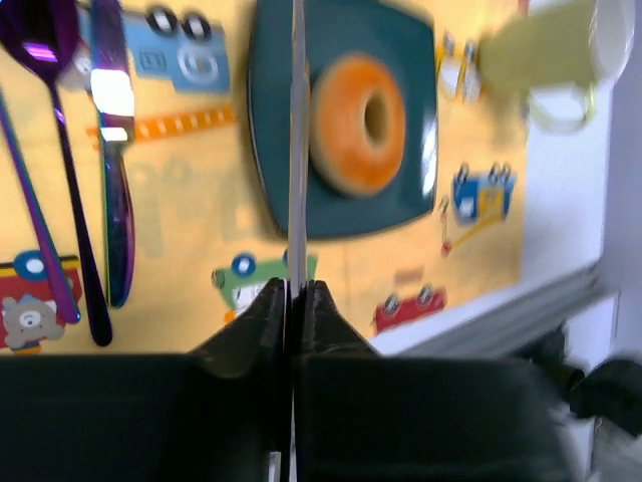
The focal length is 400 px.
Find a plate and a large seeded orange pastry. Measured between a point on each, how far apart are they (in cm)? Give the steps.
Plate: pixel (371, 27), depth ≈ 30.0 cm
Large seeded orange pastry: pixel (357, 128), depth ≈ 27.3 cm
Difference in the image plane ≈ 8.7 cm
Depth difference = 30.0 - 27.3 = 2.7 cm
Distance = sqrt(difference in the image plane^2 + depth difference^2) = sqrt(8.7^2 + 2.7^2) = 9.1 cm
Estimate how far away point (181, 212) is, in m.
0.259
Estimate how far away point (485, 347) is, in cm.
47.7
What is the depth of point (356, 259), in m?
0.349
